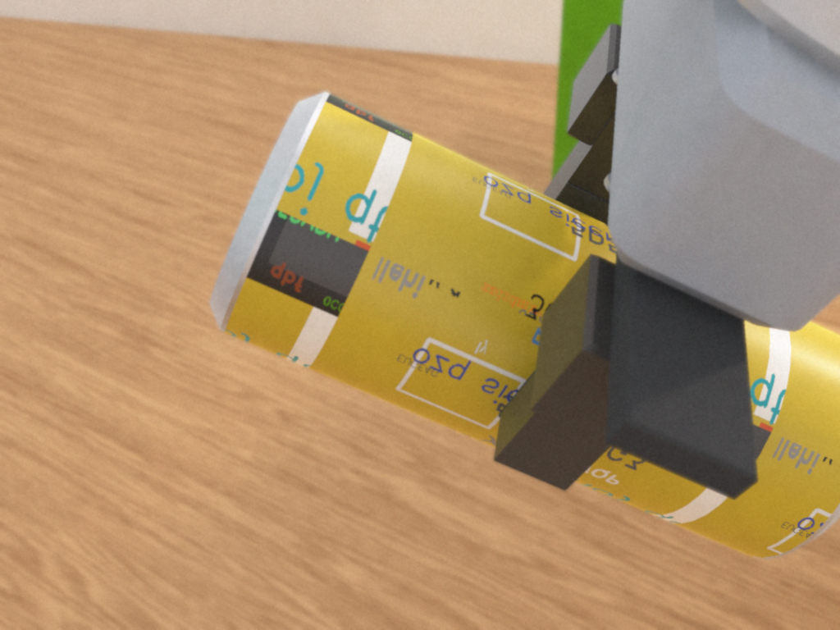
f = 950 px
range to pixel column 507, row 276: 0.18 meters.
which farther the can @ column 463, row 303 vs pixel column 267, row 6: Pixel column 267, row 6.
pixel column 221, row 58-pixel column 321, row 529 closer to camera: Pixel column 321, row 529.
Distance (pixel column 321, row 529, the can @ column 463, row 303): 1.37 meters.
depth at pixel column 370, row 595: 1.39 meters.
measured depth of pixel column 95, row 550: 1.47 meters.
